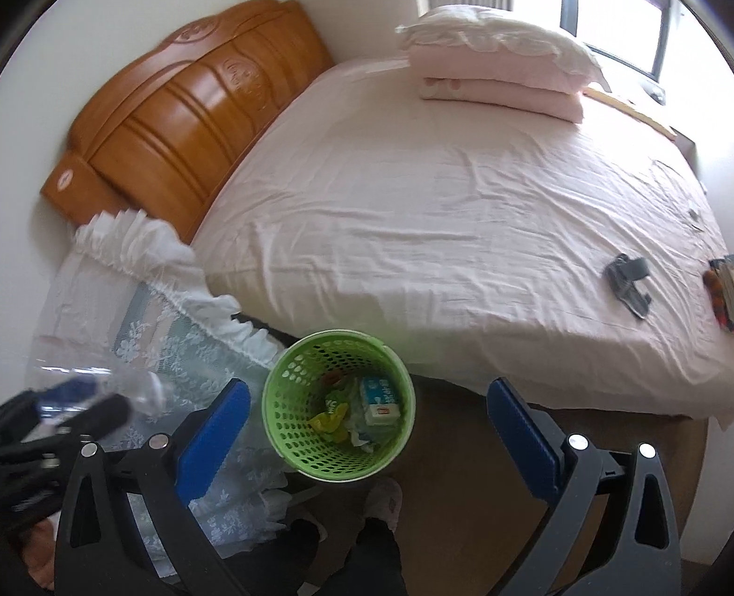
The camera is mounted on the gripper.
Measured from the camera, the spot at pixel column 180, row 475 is 5.7 cm away.
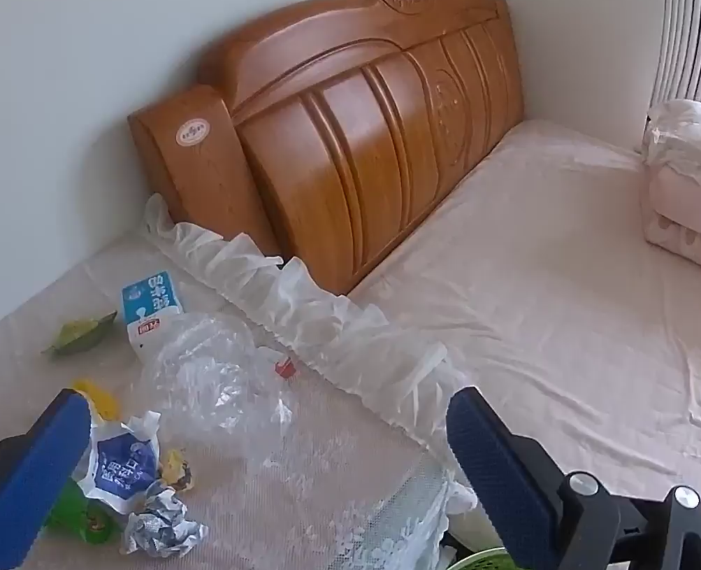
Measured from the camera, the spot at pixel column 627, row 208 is 112.5 cm away.
